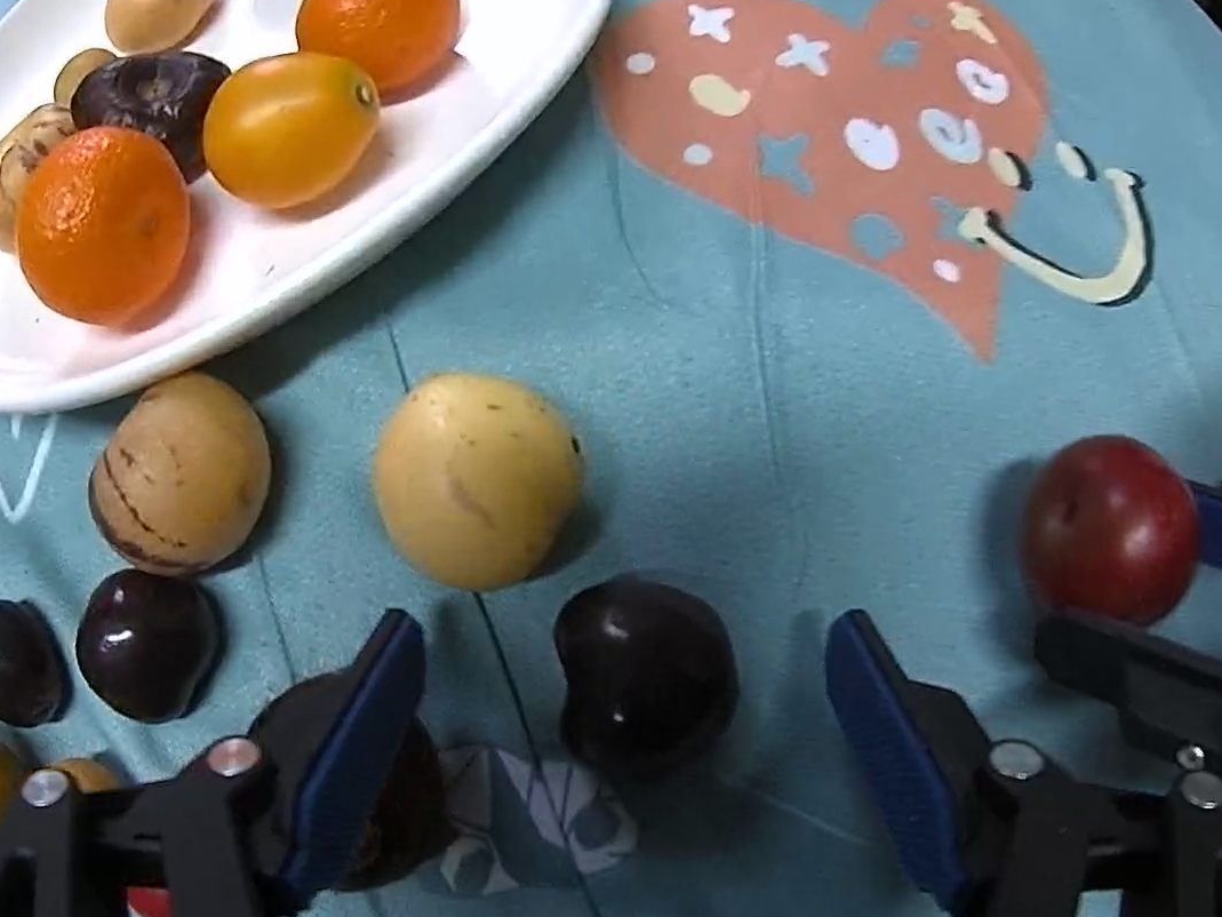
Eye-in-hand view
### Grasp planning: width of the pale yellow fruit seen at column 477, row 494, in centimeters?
3.6

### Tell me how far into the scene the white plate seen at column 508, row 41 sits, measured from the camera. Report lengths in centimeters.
17.0

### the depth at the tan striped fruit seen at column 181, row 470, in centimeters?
10.6

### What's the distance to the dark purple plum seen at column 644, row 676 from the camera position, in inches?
4.3

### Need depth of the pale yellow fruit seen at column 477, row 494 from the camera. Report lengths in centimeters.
10.9

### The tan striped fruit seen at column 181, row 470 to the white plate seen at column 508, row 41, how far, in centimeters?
13.9

